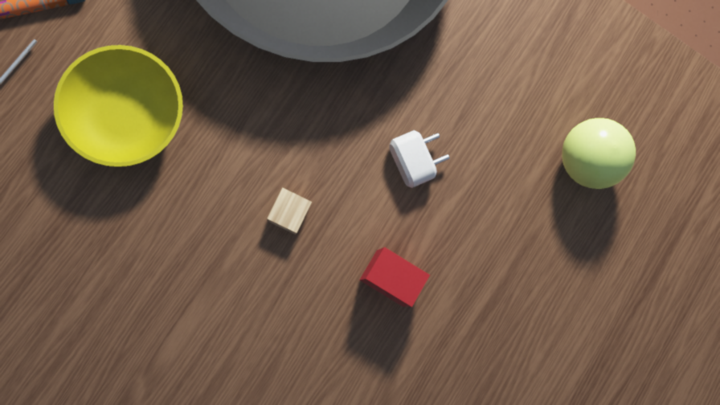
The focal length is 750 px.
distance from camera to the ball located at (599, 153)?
0.577 metres.
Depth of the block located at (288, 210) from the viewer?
0.575 metres.
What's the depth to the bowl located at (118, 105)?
0.578 metres.
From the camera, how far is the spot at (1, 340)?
0.547 metres.
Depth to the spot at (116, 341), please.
0.558 metres.
